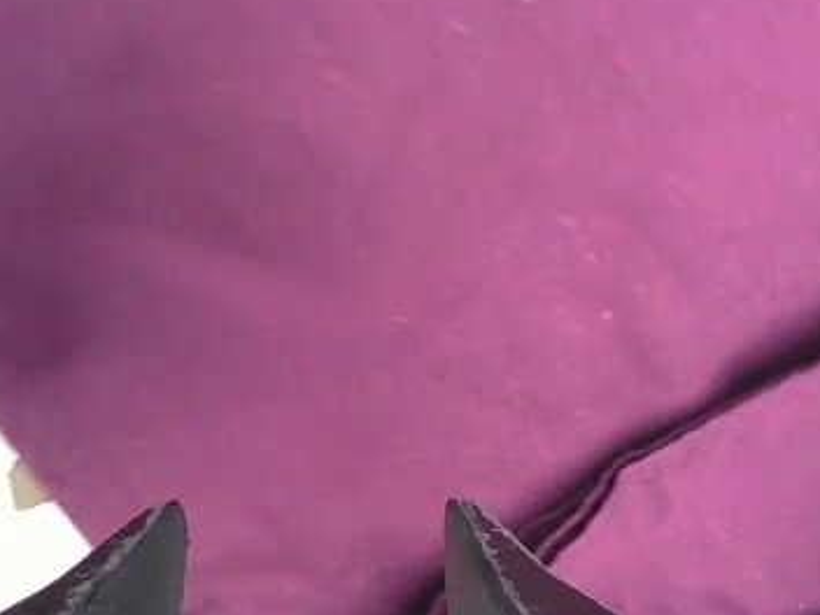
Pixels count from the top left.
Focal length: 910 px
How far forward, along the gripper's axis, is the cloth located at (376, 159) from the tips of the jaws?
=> 6.9 centimeters
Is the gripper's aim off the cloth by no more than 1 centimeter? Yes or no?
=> No
